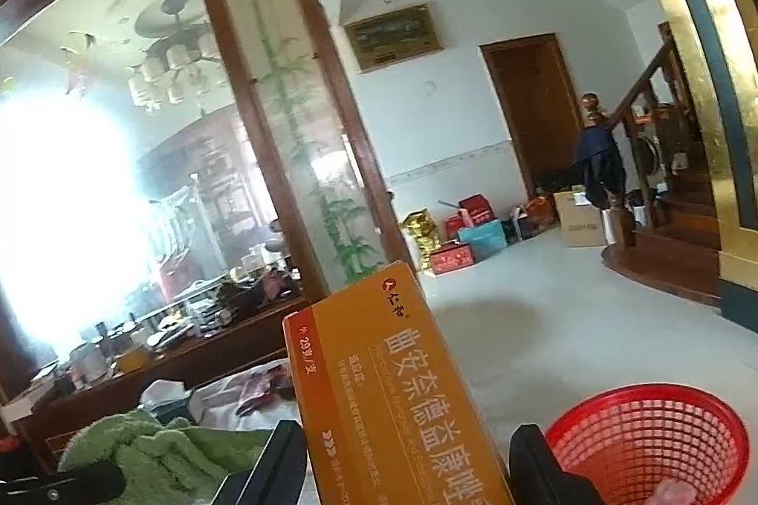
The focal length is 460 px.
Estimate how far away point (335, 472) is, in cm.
10.7
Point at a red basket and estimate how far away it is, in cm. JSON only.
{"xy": [659, 453], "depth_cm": 43.2}
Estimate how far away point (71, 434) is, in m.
1.147
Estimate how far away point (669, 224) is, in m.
2.639
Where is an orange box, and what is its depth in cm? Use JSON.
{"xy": [414, 453], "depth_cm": 10.6}
